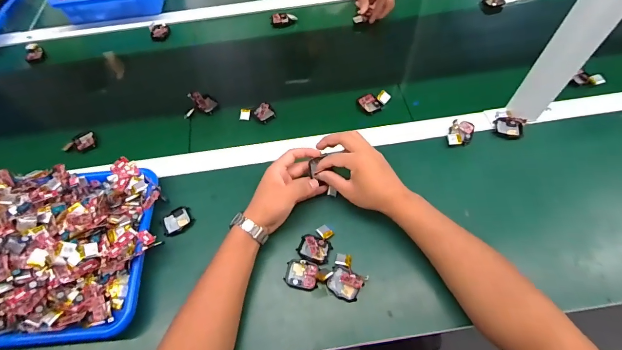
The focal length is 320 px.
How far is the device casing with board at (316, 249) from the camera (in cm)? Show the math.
Endpoints: (296, 249), (327, 261)
Physical size: about 5.0 cm
Size in pixels = sqrt((327 - 296)^2 + (261 - 249)^2) = 33 px
Depth = focal length * physical size / size in pixels = 320 * 5.0 / 33 = 48.5 cm
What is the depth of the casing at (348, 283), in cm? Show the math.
Endpoints: (328, 277), (358, 293)
Physical size: about 4.7 cm
Size in pixels = sqrt((358 - 328)^2 + (293 - 277)^2) = 34 px
Depth = focal length * physical size / size in pixels = 320 * 4.7 / 34 = 44.2 cm
